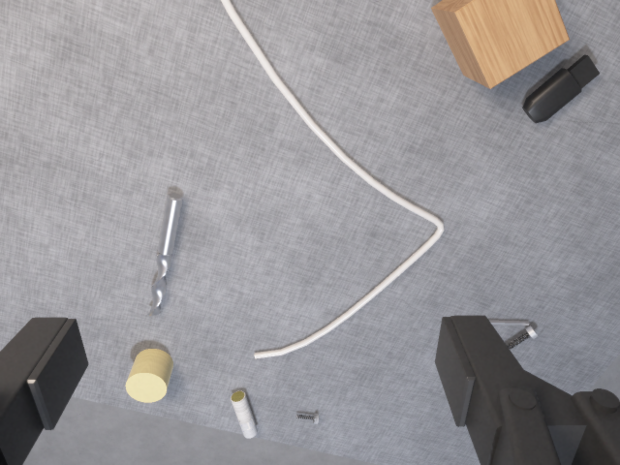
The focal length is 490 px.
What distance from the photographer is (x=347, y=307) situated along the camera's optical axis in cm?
42.9

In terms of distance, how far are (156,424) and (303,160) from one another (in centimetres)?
148.9

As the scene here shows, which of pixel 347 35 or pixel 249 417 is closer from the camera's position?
pixel 347 35

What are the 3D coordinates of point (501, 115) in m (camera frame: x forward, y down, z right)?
(0.357, -0.085, 0.140)

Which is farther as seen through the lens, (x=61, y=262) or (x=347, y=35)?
(x=61, y=262)

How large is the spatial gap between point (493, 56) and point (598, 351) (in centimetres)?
32.8

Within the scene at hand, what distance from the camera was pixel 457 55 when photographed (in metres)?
0.326

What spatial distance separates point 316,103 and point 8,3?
0.205 meters

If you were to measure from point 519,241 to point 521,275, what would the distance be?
3.5 centimetres

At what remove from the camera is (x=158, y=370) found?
41.8 cm

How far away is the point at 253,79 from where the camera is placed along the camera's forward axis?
336mm

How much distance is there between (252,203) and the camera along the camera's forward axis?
37.9 centimetres

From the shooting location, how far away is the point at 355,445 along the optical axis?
510mm

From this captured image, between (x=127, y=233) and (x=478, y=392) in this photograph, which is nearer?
(x=478, y=392)

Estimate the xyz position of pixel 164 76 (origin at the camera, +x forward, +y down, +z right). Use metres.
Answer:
(0.332, -0.106, -0.099)

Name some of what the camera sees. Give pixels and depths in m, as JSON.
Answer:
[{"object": "plug", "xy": [559, 89], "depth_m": 0.338}, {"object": "block", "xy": [499, 35], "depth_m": 0.283}, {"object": "cylinder", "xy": [149, 375], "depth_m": 0.412}, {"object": "battery", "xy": [244, 414], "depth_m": 0.461}, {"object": "bolt", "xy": [523, 337], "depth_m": 0.446}]

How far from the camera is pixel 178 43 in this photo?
323 millimetres

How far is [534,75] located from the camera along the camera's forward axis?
0.345 metres
